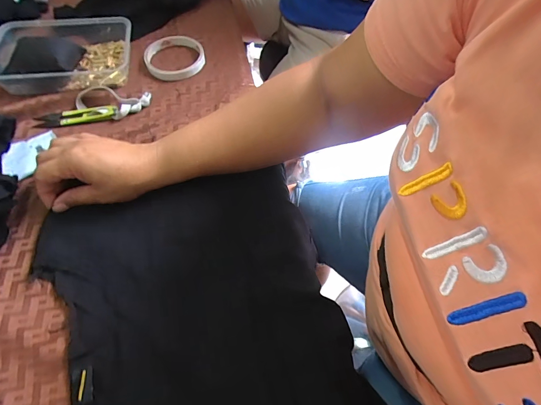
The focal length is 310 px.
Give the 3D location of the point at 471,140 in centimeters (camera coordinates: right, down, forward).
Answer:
(11.1, -3.4, 17.3)

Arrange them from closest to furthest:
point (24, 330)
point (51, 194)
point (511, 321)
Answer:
point (511, 321), point (24, 330), point (51, 194)

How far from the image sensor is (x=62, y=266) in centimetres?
30.1

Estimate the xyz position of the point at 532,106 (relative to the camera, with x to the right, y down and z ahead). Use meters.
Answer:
(0.128, -0.047, 0.153)

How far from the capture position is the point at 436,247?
0.20 metres

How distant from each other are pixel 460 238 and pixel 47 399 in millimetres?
327

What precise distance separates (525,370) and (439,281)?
57 millimetres

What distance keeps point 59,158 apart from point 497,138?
1.149 feet

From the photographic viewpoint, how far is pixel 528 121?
0.509ft

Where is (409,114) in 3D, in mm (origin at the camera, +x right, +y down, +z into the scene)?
(118, -74, 266)

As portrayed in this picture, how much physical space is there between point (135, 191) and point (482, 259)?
295 mm

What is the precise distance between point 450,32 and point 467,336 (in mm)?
176

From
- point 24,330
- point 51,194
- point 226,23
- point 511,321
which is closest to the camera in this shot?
point 511,321

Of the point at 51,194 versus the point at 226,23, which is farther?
the point at 226,23

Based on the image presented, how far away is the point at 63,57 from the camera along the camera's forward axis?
1.334 feet

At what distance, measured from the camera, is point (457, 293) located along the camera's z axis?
184mm

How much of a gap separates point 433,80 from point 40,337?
1.219 feet

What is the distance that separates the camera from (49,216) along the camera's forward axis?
0.33 meters

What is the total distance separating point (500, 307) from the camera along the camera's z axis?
6.44 inches

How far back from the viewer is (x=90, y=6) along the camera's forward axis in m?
0.56

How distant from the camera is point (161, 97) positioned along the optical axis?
0.42 meters

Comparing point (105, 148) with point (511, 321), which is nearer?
point (511, 321)

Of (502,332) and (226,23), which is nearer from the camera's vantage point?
(502,332)
